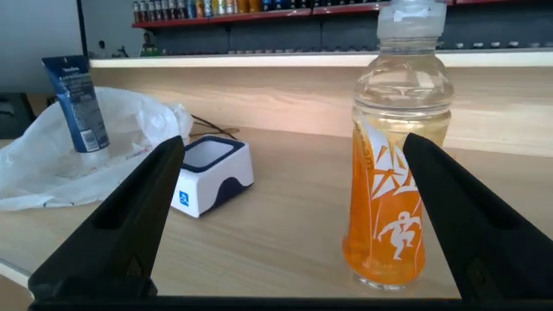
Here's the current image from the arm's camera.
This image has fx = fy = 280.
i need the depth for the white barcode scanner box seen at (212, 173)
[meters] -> ~0.358 meters
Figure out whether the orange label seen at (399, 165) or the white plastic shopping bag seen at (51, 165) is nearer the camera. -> the orange label
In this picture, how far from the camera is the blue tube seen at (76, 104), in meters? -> ~0.500 meters
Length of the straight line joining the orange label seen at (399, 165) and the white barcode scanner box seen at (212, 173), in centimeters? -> ~23.2 centimeters
